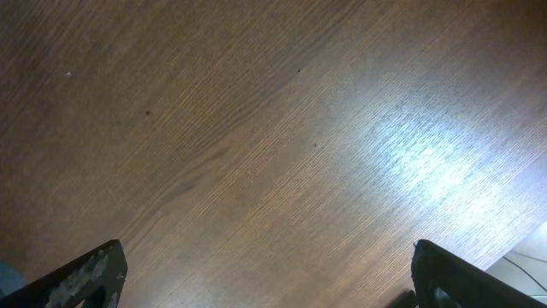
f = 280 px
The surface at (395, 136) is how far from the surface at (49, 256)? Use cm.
41.3 centimeters.

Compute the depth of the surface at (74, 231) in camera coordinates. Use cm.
30.4 centimeters.

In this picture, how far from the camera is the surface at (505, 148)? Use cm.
33.3 centimeters.

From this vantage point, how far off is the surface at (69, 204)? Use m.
0.295 meters.

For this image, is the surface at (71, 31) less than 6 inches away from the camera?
Nope.

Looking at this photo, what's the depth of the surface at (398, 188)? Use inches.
13.1 inches.

